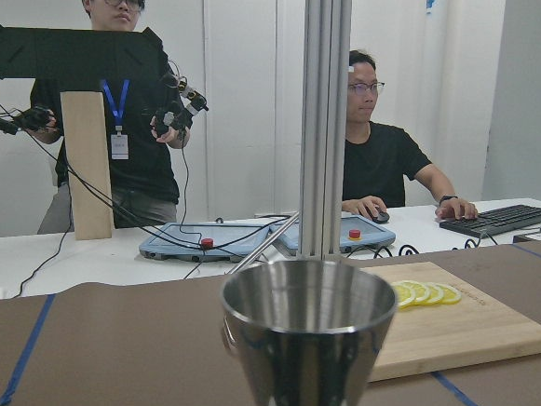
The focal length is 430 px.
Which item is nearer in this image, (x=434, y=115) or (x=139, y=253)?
(x=139, y=253)

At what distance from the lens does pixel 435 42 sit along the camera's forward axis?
258.4cm

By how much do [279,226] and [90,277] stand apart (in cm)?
49.2

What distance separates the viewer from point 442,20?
2524 mm

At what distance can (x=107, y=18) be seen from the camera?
1.402m

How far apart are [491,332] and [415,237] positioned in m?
0.743

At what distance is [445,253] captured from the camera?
776 millimetres

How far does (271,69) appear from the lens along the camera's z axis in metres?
2.544

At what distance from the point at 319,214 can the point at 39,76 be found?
0.836 m

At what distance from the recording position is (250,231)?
1149 mm

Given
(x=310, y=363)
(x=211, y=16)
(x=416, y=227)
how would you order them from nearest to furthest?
(x=310, y=363), (x=416, y=227), (x=211, y=16)

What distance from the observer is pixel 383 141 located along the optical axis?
5.599ft

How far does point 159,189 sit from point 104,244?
496 millimetres

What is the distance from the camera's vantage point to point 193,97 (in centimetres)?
117.2

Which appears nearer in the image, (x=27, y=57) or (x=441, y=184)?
(x=27, y=57)

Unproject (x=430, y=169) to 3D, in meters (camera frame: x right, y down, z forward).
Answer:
(0.612, -0.130, 1.661)

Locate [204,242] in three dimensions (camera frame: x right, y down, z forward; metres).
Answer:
(-0.153, 0.092, 0.998)

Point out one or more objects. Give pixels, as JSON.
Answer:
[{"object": "steel jigger", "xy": [307, 338]}]
